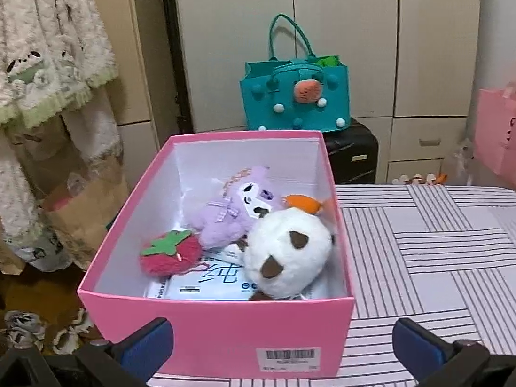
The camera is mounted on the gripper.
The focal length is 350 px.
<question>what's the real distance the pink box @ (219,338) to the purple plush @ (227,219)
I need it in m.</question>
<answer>0.148 metres</answer>
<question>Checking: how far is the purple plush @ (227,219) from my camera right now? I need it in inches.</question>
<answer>14.3 inches</answer>
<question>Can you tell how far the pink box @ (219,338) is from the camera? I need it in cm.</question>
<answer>24.9 centimetres</answer>
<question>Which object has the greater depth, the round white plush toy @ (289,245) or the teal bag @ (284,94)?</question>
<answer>the teal bag</answer>
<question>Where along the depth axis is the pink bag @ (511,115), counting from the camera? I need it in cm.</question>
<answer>85.2 centimetres</answer>
